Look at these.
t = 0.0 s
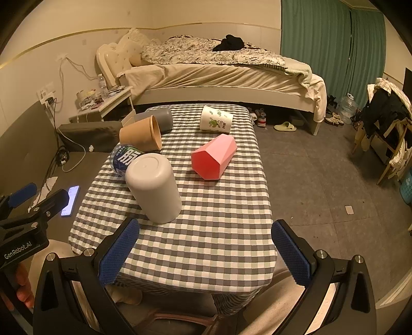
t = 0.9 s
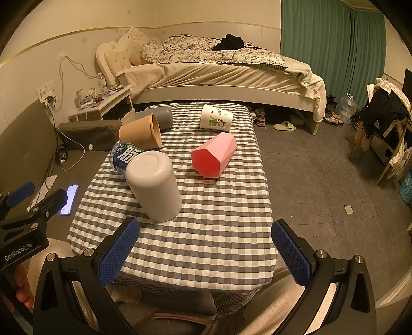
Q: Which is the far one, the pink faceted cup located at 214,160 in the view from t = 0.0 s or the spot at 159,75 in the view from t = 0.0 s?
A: The spot at 159,75 in the view from t = 0.0 s, by depth.
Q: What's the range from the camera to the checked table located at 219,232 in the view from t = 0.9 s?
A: 23.7 cm from the camera.
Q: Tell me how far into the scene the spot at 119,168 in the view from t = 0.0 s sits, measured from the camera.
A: Approximately 28.0 cm.
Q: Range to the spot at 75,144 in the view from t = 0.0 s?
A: 74.1 cm or so.
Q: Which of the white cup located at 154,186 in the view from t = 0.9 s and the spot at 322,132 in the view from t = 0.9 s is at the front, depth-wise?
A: The white cup located at 154,186 in the view from t = 0.9 s is closer to the camera.
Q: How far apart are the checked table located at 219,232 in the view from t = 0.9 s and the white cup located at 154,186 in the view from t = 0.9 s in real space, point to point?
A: They're about 12.3 cm apart.
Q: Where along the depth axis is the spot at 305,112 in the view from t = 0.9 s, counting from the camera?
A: Depth: 142.6 cm.
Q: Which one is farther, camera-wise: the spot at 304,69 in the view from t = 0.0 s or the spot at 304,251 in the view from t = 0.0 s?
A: It would be the spot at 304,69 in the view from t = 0.0 s.
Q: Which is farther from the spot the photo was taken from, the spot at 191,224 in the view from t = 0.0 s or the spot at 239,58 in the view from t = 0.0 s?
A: The spot at 239,58 in the view from t = 0.0 s sits farther back.
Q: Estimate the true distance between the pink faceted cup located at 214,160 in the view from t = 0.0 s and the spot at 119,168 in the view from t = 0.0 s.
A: ~18.8 cm
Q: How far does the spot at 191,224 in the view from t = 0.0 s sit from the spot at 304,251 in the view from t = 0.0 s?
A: roughly 20.4 cm
